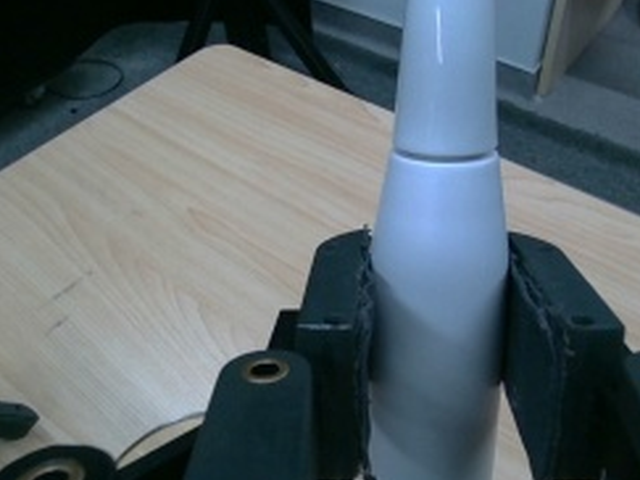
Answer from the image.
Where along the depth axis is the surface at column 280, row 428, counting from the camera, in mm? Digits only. 61
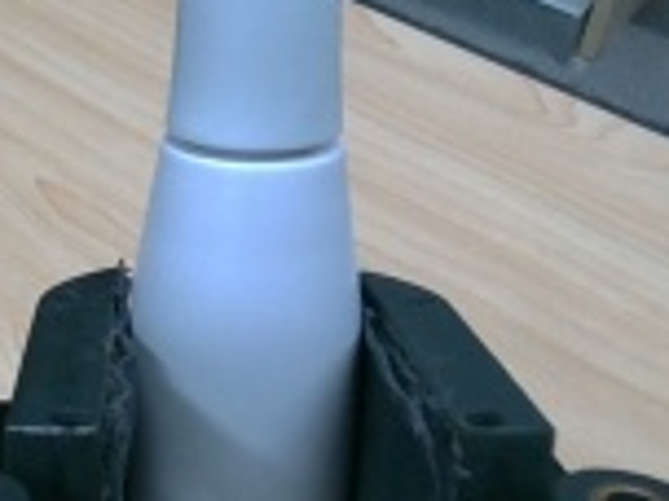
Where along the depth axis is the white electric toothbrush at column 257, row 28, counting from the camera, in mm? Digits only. 81
